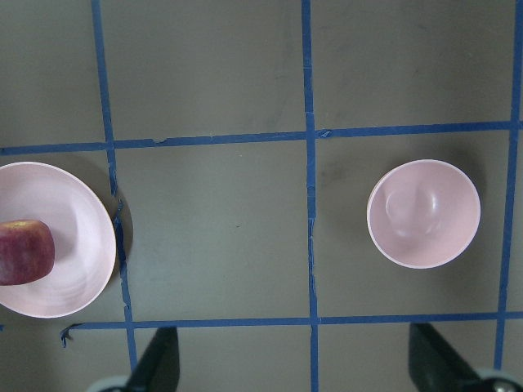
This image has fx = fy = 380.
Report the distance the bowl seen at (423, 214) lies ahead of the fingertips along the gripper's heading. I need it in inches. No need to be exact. 11 in
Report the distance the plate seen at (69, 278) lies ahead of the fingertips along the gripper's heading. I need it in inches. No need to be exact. 12 in
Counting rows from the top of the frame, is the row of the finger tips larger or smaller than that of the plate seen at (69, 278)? Larger
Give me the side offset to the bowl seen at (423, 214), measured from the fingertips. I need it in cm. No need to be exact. Right 18 cm
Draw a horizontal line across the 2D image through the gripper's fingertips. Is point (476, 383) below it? Yes
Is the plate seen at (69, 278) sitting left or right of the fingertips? Left
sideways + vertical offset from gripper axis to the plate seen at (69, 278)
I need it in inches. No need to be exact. Left 10 in, down 3 in
